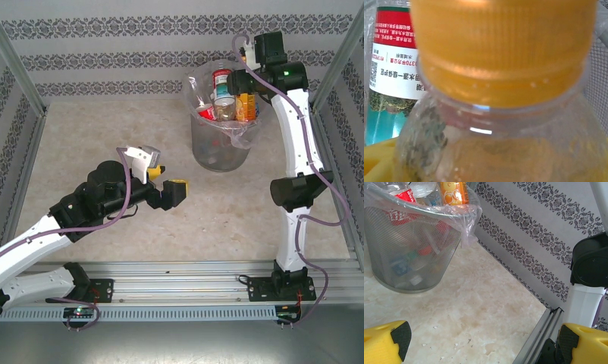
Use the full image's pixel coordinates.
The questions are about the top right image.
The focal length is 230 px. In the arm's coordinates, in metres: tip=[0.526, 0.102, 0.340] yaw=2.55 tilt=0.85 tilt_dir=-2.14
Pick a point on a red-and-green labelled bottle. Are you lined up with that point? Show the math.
Red-and-green labelled bottle: at (391, 73)
Spot straight below the gripper: (502, 143)
Gap right in the image ~ -0.055 m
Gap up in the image ~ 0.033 m
Image right, in the arm's axes = (cos(yaw), sin(yaw)) = (cos(2.55), sin(2.55)) = (-0.830, 0.558)
Image up, in the arm's axes = (-sin(yaw), cos(yaw)) = (-0.558, -0.830)
Move = gap right * image right + gap up * image up = -0.055 * (-0.830, 0.558) + 0.033 * (-0.558, -0.830) = (0.027, -0.058) m
New position = tip + move = (0.526, 0.102) + (0.027, -0.058) = (0.553, 0.044) m
Distance to move = sqrt(0.027**2 + (-0.058)**2) = 0.064 m
Lined up (within 0.02 m)? 0.064 >= 0.02, so no
